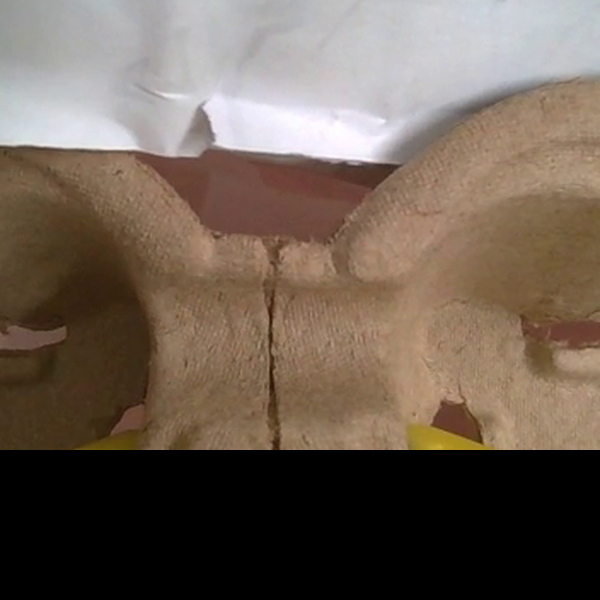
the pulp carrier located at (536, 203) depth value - 81 mm
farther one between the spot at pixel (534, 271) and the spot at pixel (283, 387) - the spot at pixel (534, 271)
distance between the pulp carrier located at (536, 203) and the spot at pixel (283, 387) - 37 mm
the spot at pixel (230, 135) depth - 77 mm
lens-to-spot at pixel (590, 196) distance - 80 mm
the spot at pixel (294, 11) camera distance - 74 mm
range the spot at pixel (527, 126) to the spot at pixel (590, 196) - 12 mm
